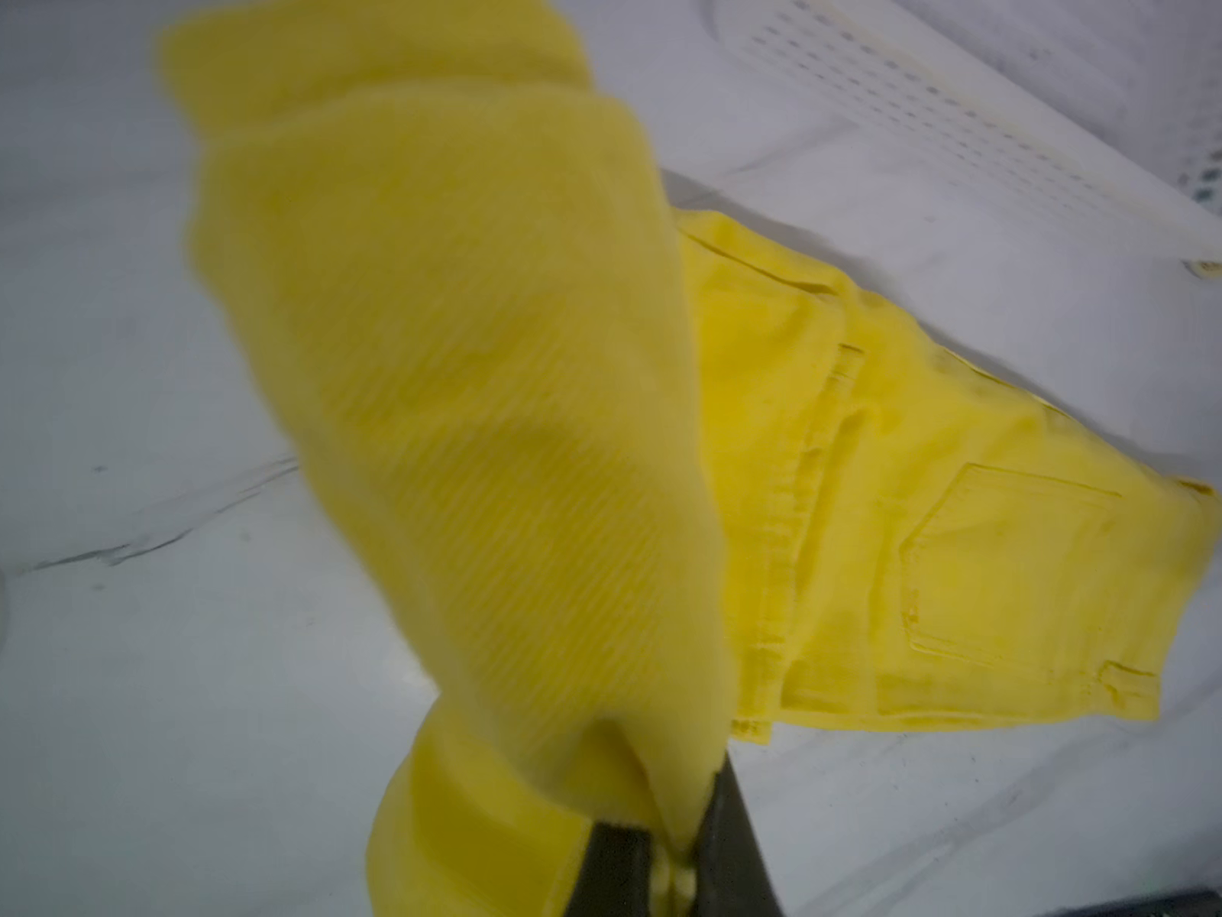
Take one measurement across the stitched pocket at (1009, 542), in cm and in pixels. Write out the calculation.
Actual size ≈ 12.2 cm
Endpoints: (988, 666), (1022, 473)
Size in the image = √((1022 - 988)² + (666 - 473)²) = 196 px
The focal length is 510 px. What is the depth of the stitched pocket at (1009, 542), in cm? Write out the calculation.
Distance = focal length × actual size / size in the image = 510 × 12.2 / 196 = 31.7 cm
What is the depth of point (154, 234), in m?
0.20
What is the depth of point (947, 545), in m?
0.31
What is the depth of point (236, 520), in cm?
22.5
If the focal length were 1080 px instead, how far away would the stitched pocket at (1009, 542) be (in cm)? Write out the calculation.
Distance = focal length × actual size / size in the image = 1080 × 12.2 / 196 = 67.2 cm
